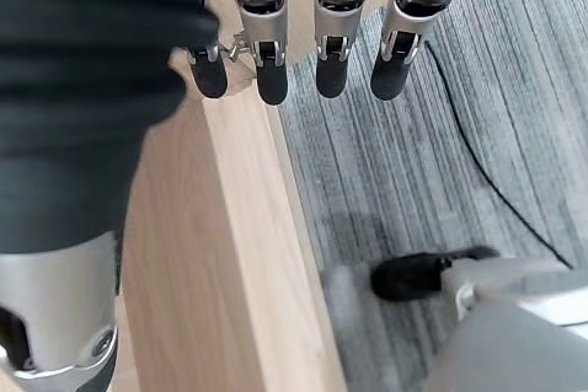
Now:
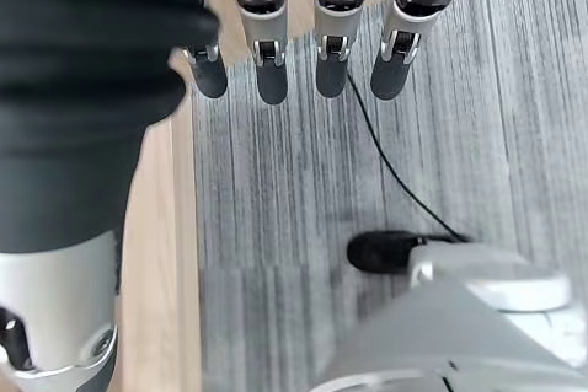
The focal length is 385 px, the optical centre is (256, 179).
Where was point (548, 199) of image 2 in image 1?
out of view
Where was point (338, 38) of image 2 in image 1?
on the gripper
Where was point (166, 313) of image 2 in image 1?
[303, 322]
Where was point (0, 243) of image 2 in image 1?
on the gripper
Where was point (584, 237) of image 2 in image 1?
out of view
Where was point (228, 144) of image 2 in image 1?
[324, 132]
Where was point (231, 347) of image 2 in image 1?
[374, 348]
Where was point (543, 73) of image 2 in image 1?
out of view
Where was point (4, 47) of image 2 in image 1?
on the gripper
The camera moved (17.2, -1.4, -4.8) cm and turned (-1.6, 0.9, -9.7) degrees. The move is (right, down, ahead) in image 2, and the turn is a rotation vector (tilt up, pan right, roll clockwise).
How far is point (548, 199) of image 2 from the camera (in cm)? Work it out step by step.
In image 1: out of view, so can't triangulate
Estimated depth ≈ 54.6 cm
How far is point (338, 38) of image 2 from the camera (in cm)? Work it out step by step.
In image 1: it moves with the camera, so can't triangulate
Estimated depth ≈ 16.8 cm
